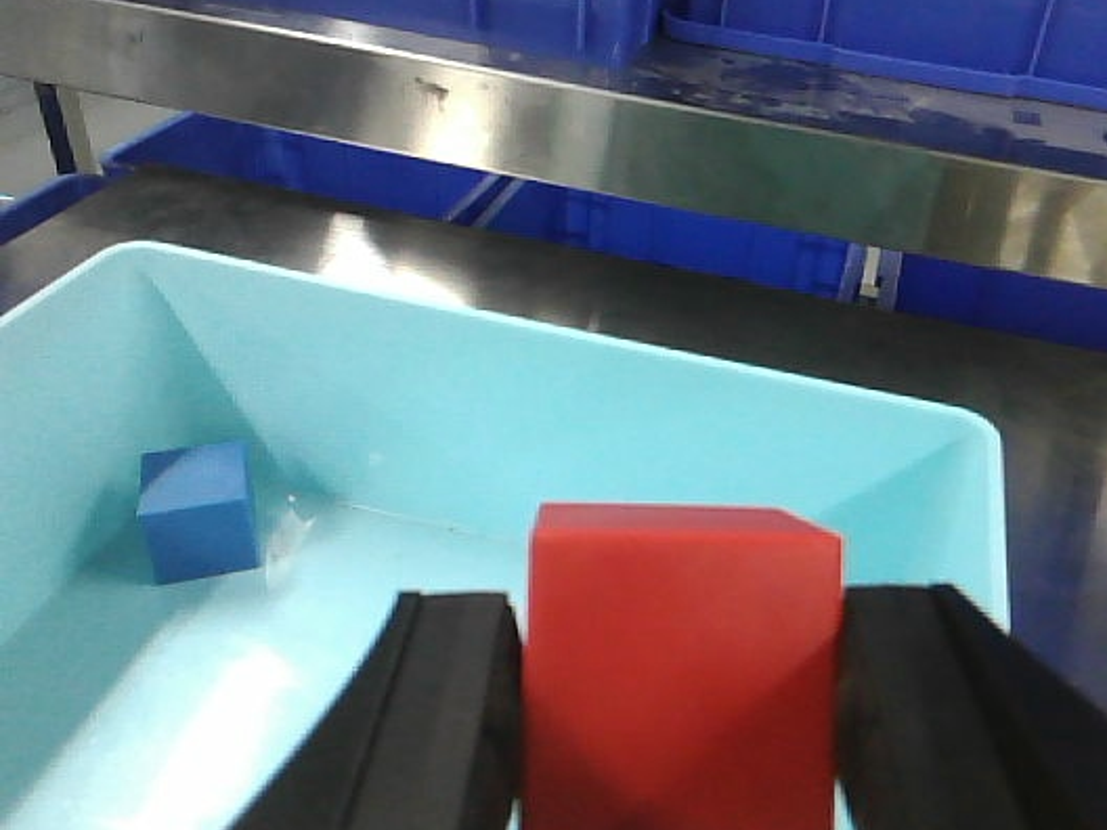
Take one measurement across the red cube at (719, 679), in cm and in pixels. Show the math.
Real span ≈ 3.2 cm
Opposite edges: (523, 679), (835, 679)
Span in pixels = 835 - 523 = 312 px
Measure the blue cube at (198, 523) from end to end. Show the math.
Real span ≈ 4.7 cm
Opposite edges: (188, 448), (206, 576)
Span in pixels = √((206 - 188)² + (576 - 448)²) = 129 px
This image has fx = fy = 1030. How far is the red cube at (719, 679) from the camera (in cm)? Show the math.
Depth = focal length · real span / span in pixels = 1030 · 3.2 / 312 = 10.6 cm
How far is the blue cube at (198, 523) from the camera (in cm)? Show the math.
Depth = focal length · real span / span in pixels = 1030 · 4.7 / 129 = 37.5 cm
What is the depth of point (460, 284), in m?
0.572
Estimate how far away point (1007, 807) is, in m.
0.075
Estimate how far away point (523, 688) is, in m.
0.106
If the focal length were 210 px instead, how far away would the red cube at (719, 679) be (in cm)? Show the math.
Depth = focal length · real span / span in pixels = 210 · 3.2 / 312 = 2.2 cm
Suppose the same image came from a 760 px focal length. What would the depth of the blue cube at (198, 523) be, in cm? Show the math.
Depth = focal length · real span / span in pixels = 760 · 4.7 / 129 = 27.7 cm
